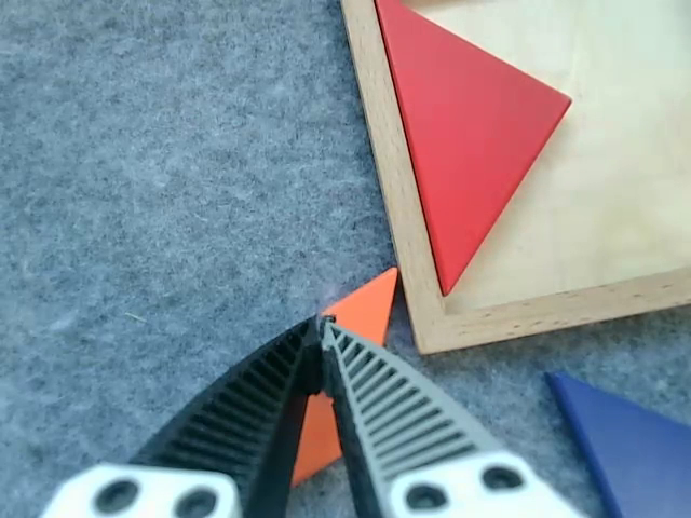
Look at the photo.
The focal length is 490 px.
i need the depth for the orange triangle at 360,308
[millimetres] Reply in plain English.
From the look of it, the orange triangle at 360,308 is 134 mm from the camera.
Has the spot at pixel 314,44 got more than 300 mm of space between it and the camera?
no
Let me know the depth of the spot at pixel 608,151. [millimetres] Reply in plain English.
The z-distance from the camera to the spot at pixel 608,151 is 145 mm.
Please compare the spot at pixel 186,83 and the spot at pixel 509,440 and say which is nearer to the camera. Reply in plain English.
Of the spot at pixel 186,83 and the spot at pixel 509,440, the camera is closer to the spot at pixel 509,440.
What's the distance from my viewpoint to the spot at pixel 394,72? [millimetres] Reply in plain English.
In camera coordinates, the spot at pixel 394,72 has a depth of 145 mm.
